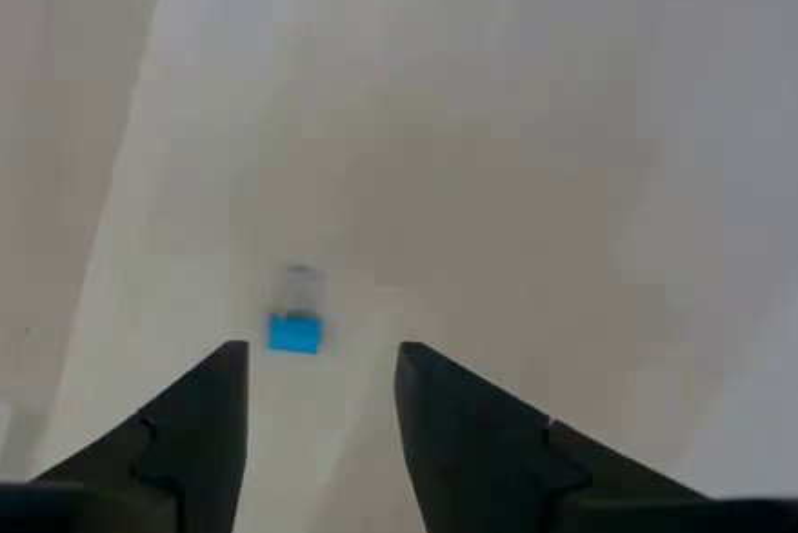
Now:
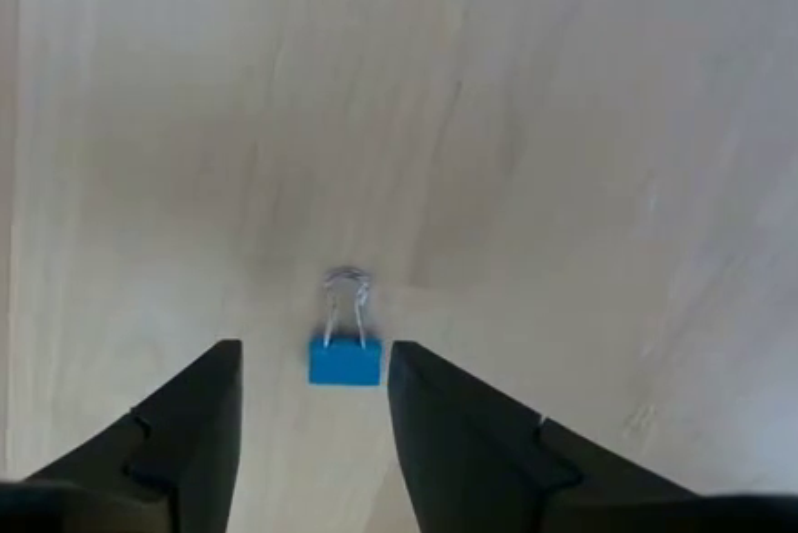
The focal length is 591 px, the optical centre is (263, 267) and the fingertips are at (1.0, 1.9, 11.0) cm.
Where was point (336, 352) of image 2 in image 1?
[289, 326]
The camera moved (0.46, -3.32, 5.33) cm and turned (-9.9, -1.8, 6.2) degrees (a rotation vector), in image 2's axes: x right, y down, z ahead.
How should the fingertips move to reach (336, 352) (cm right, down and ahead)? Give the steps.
Match in image 1: (289, 326)
Lens distortion: small
Corrected for the turn = (289, 326) rotated by (9.9, 1.8, -6.2) degrees = (308, 220)
Parallax in y = 220 − 352 = -132 px
Pixels from centre = 220 − 267 = -47 px
Depth = (focal length × move down − pixels from centre × move ahead) ÷ parallax = (591 × (-3.32) − (-47) × 5.33) ÷ (-132) = (-1962.12 − (-250.51)) ÷ (-132) = -1711.61 ÷ (-132) = 13.0 cm
Right of the camera = (x − centre x) × depth ÷ focal length = (336 − 263) × 13.0 ÷ 591 = 1.6 cm
Down from the camera = (y − centre y) × depth ÷ focal length = (352 − 267) × 13.0 ÷ 591 = 1.9 cm
From the fingertips = (right, down, depth) − fingertips = (1.6, 1.9, 13.0) − (1.0, 1.9, 11.0) = (0.6, 0.0, 2.0) cm
Between the fingers? no
